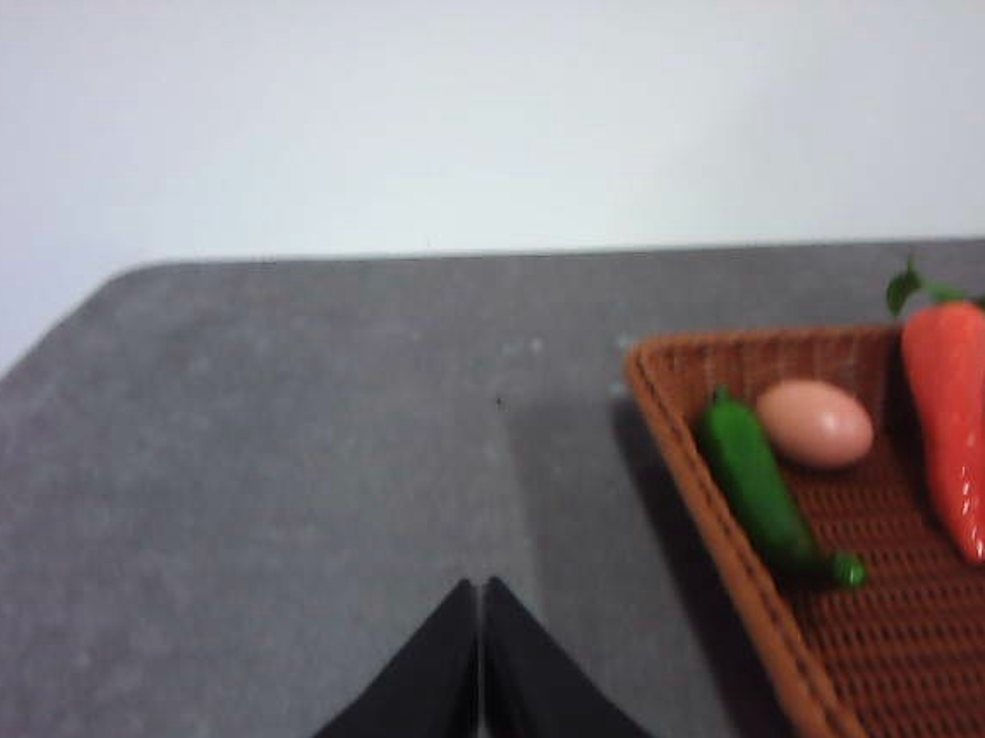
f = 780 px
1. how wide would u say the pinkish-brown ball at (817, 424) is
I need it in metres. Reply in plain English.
The width of the pinkish-brown ball at (817, 424) is 0.045 metres.
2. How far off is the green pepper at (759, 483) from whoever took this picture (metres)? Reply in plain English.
In camera coordinates, the green pepper at (759, 483) has a depth of 0.357 metres.
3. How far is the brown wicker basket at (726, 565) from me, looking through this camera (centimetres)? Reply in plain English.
Along the camera's viewing axis, the brown wicker basket at (726, 565) is 27.6 centimetres out.
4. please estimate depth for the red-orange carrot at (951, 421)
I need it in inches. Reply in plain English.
From where the picture was taken, the red-orange carrot at (951, 421) is about 14.5 inches away.
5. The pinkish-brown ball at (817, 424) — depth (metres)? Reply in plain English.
From the lens, the pinkish-brown ball at (817, 424) is about 0.386 metres away.
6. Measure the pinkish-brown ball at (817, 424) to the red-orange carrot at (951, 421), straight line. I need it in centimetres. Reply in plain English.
The 3D distance between the pinkish-brown ball at (817, 424) and the red-orange carrot at (951, 421) comes to 5.8 centimetres.
